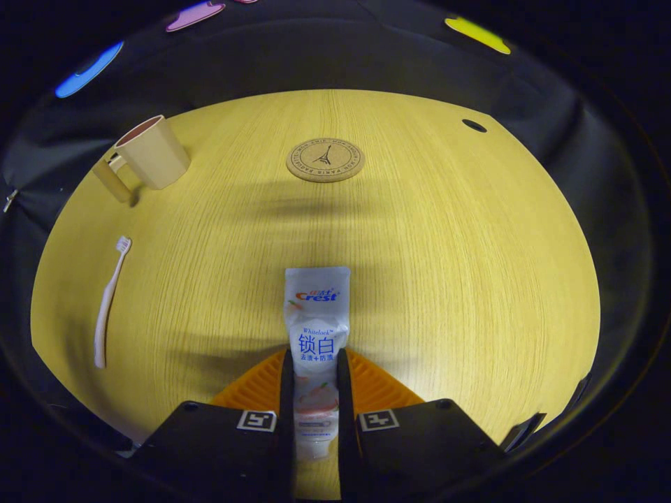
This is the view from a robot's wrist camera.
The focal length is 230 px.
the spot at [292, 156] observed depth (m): 0.252
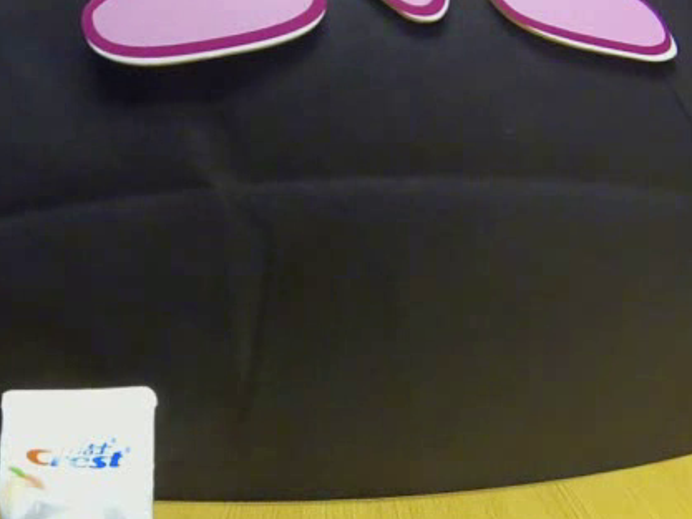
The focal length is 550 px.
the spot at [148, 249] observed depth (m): 0.276
